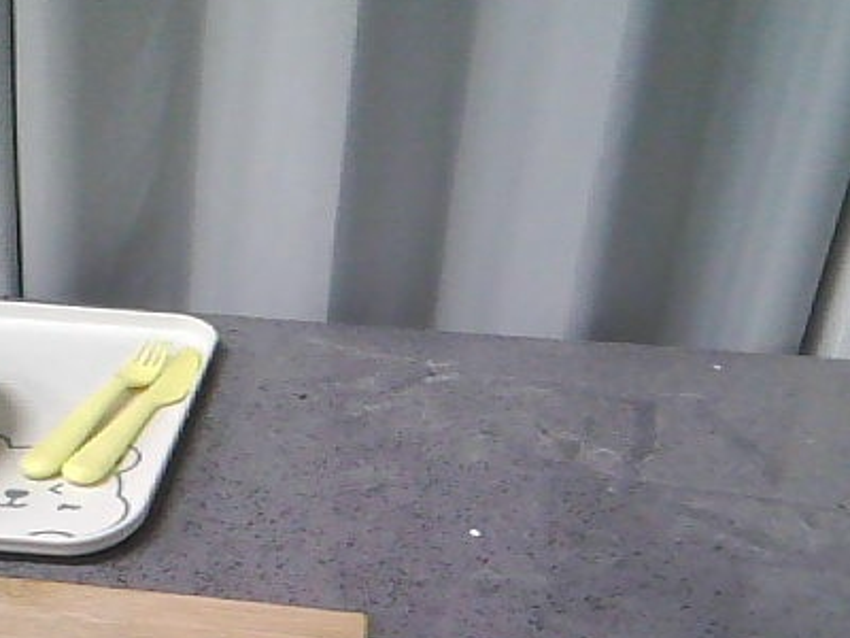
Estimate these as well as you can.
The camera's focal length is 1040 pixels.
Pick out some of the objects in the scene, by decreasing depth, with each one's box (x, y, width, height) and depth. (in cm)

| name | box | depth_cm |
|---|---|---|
| yellow knife | [62, 349, 140, 136] | 53.3 |
| yellow fork | [21, 342, 147, 139] | 53.1 |

